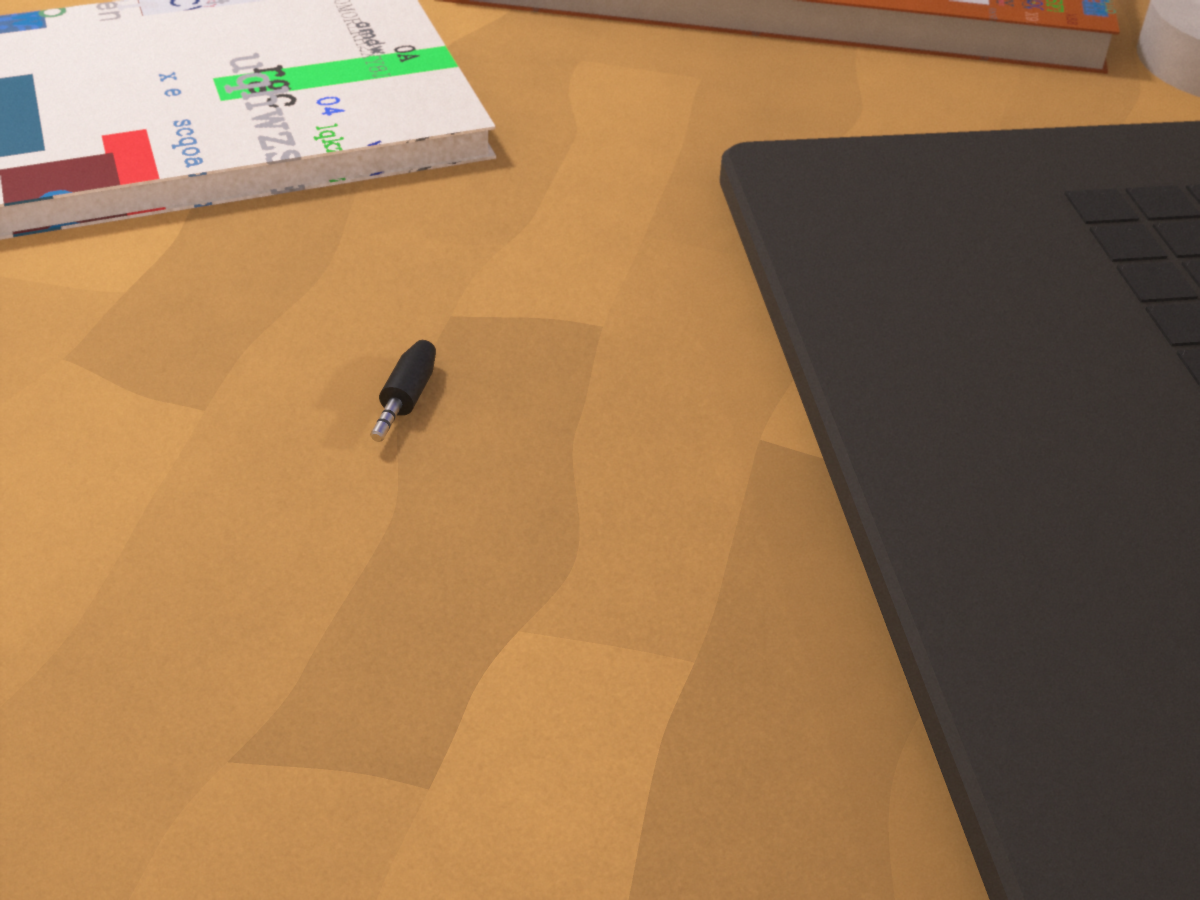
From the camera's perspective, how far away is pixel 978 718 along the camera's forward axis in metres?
0.277

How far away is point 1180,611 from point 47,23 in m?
0.401

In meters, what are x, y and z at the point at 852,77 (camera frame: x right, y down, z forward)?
(0.088, -0.129, 0.496)

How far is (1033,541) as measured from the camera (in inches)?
12.33

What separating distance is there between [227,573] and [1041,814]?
0.578 feet

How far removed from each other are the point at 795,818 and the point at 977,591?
0.214ft

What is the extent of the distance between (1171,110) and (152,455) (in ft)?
1.157

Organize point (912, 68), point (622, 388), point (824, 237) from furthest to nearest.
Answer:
point (912, 68) → point (824, 237) → point (622, 388)

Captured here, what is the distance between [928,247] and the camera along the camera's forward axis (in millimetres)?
398

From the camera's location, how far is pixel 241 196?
0.427m

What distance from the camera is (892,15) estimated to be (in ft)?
1.657

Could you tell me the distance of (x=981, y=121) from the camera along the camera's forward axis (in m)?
0.476

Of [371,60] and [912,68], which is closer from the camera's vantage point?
[371,60]

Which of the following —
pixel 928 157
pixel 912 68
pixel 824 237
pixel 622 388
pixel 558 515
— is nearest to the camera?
pixel 558 515

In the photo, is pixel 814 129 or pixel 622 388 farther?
pixel 814 129

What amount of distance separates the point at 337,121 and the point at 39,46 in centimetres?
11.3

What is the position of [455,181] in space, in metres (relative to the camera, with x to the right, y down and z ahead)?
(-0.044, -0.082, 0.438)

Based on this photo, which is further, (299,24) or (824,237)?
(299,24)

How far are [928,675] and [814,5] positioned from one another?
30.1 cm

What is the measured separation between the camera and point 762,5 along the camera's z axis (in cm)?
51.1

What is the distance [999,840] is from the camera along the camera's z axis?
0.843 feet

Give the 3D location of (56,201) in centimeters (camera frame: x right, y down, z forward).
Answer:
(-15.5, -7.1, 40.8)

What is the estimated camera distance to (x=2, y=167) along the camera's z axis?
16.37 inches
